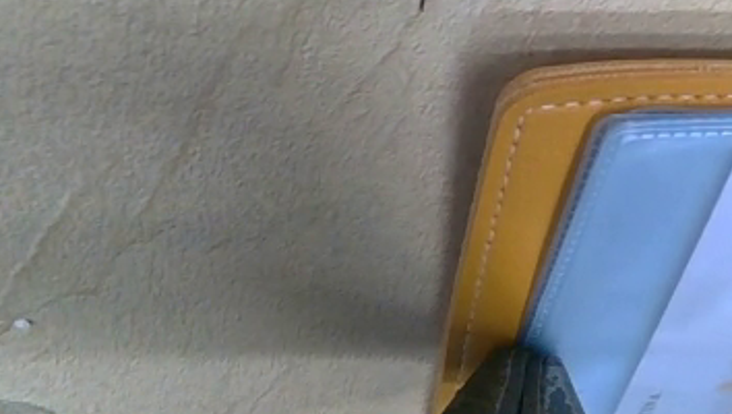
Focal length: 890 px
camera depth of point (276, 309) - 13 centimetres
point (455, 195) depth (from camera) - 12 centimetres
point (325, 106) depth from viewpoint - 11 centimetres
